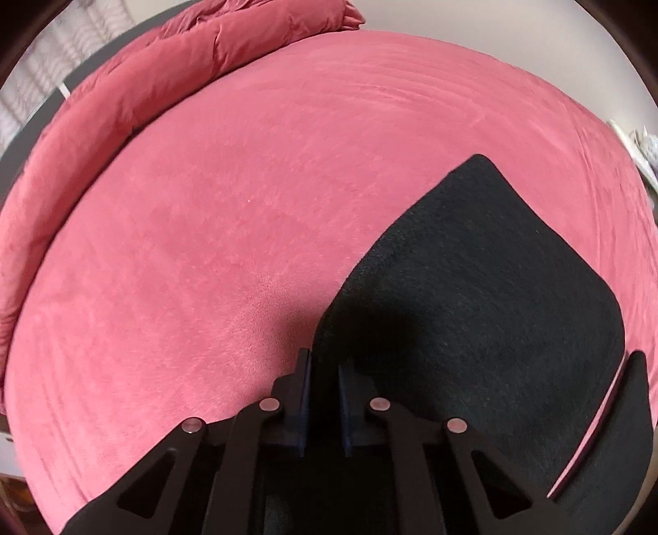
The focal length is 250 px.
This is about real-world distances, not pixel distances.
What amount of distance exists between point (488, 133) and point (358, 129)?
0.14 meters

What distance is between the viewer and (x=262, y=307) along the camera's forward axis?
0.493ft

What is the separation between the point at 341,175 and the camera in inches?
7.27

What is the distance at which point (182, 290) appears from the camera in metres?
0.17

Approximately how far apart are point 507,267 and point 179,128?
43.9 cm

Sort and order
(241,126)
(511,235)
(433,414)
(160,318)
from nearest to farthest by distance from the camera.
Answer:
(433,414) < (511,235) < (160,318) < (241,126)

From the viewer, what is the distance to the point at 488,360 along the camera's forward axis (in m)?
0.10

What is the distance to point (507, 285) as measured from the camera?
117mm

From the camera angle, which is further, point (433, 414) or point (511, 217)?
point (511, 217)

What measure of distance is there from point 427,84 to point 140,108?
1.615 ft

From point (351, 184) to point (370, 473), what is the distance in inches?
7.31

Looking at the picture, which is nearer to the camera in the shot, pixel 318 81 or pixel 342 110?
pixel 342 110

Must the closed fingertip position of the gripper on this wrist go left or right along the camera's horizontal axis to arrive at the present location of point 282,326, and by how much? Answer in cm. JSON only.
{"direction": "left", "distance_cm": 2.5}

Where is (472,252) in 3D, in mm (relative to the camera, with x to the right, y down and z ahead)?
(87, -19, 128)

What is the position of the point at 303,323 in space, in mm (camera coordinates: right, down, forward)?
(-11, 21, 142)

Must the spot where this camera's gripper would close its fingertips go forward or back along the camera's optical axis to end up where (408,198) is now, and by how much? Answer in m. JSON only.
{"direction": "forward", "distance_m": 0.038}

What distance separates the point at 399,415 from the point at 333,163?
18.7 centimetres

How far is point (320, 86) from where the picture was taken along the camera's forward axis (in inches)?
10.47

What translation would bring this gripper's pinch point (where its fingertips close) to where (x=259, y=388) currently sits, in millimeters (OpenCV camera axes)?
(-37, 21, 1)

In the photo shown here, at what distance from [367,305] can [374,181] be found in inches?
4.12

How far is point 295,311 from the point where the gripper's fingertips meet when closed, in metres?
0.03

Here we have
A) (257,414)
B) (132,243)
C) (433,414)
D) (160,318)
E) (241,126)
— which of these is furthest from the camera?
(241,126)

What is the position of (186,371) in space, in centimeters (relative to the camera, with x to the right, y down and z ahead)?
(-8.9, 5.5, 14.0)

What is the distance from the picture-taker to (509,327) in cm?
10.8

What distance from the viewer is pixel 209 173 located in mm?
217

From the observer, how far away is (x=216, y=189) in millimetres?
203

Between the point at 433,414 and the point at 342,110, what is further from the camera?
the point at 342,110
